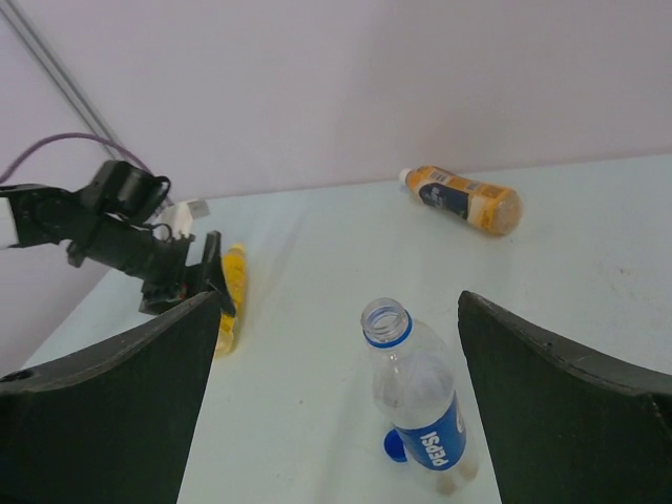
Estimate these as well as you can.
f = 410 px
Right or left: which way to slide the gripper toward the blue printed label at x=435, y=445? right
